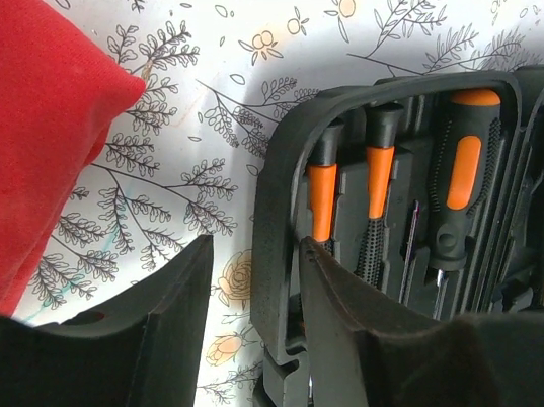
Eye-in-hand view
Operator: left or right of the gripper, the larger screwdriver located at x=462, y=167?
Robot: For the larger screwdriver located at x=462, y=167, it's right.
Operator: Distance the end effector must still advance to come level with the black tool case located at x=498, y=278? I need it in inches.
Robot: Close to 1.6 in.
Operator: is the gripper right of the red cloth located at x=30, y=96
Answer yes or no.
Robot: Yes.
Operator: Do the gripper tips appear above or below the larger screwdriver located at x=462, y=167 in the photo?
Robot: In the photo, the gripper tips are below the larger screwdriver located at x=462, y=167.
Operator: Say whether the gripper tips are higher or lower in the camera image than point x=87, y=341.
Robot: The gripper tips are higher in the camera image.
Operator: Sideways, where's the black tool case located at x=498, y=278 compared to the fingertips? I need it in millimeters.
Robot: Around 160 mm to the right.
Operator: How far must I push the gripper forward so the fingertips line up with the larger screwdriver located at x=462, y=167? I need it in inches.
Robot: The larger screwdriver located at x=462, y=167 is 1.9 in ahead.
